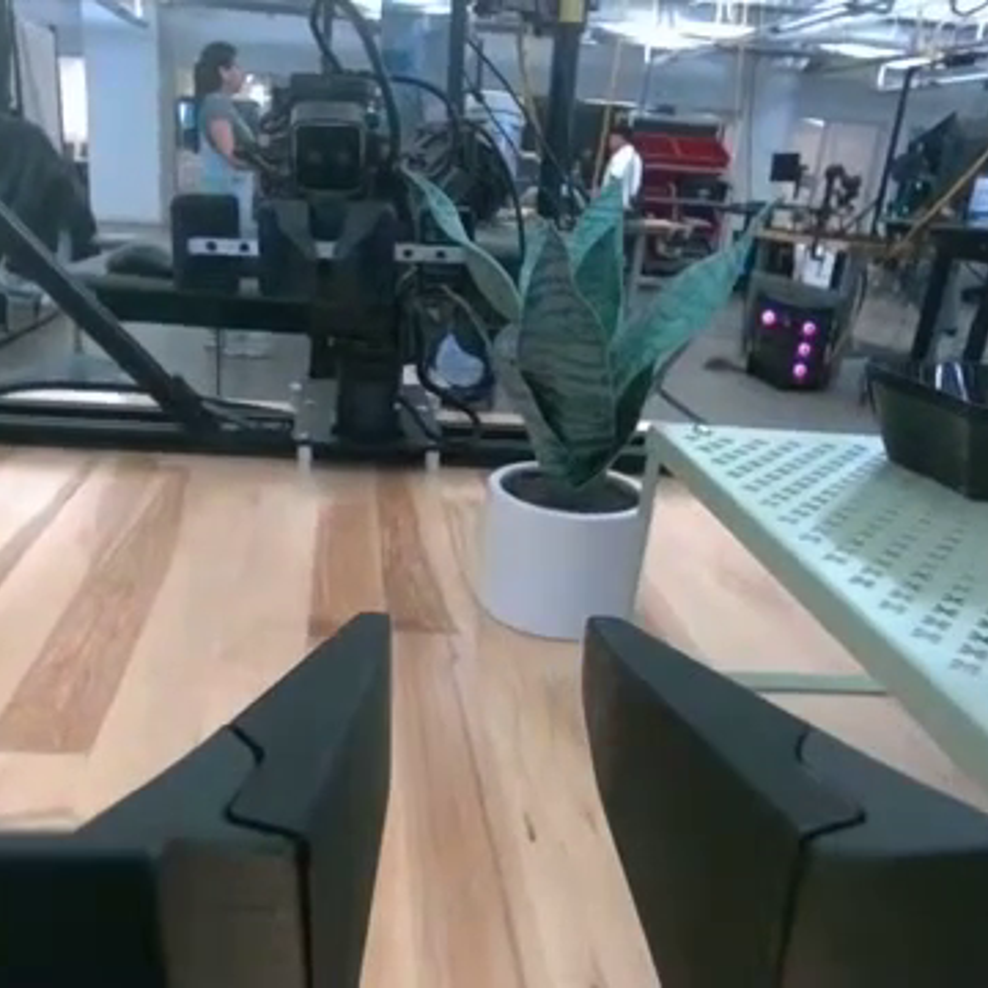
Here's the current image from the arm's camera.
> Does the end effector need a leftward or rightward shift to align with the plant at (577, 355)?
Looks like right.
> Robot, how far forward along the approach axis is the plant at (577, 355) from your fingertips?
I'd say 34.0 centimeters.
